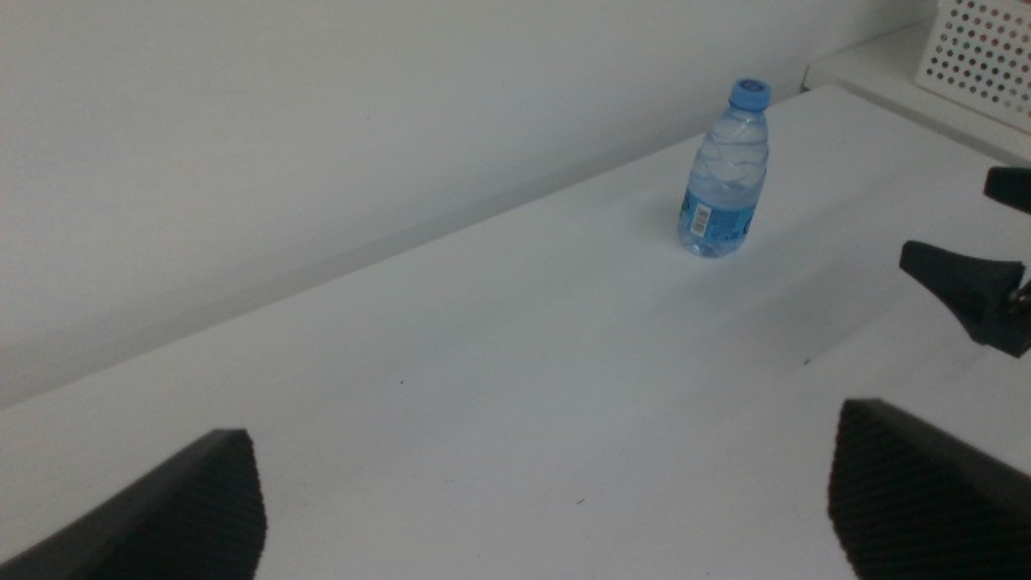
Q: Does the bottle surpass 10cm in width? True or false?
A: false
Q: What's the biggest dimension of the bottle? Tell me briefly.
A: I'd guess 16.3cm.
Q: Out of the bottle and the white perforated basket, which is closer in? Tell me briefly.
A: The bottle is the nearer one.
